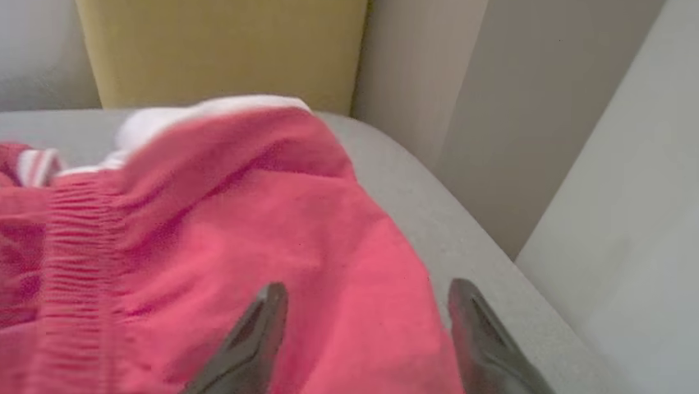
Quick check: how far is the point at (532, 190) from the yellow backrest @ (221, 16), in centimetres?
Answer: 42.4 cm
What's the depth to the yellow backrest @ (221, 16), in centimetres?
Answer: 44.1 cm
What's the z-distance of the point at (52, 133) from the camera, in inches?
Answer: 12.1 in
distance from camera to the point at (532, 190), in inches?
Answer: 21.4 in
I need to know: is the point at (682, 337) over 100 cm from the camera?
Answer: no
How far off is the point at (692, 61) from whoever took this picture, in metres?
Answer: 0.414 m
